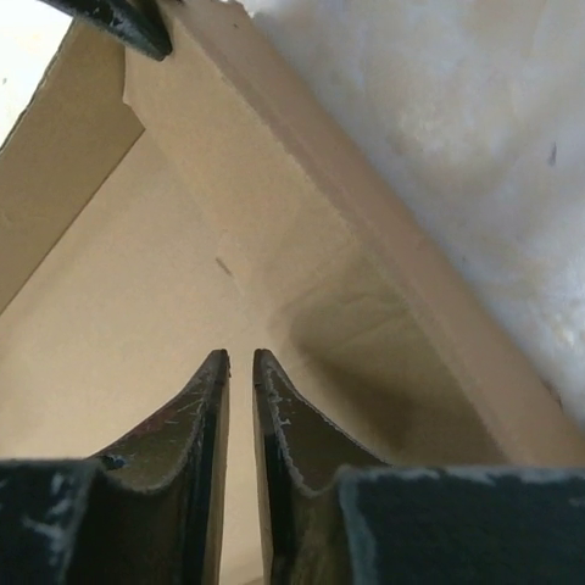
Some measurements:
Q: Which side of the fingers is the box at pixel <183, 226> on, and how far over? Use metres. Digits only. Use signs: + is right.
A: -0.025
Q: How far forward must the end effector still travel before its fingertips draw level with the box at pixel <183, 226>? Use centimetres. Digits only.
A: 7.4
